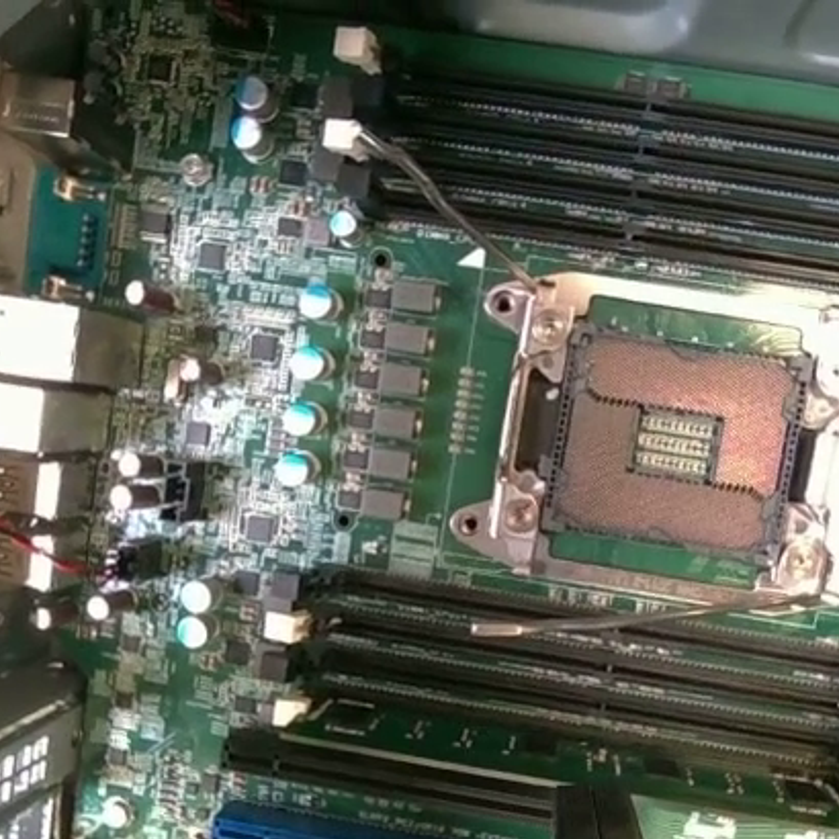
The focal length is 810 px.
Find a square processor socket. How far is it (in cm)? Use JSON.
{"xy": [676, 438], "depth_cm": 20.2}
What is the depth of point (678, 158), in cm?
19.4
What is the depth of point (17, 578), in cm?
19.7
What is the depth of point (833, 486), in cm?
19.3
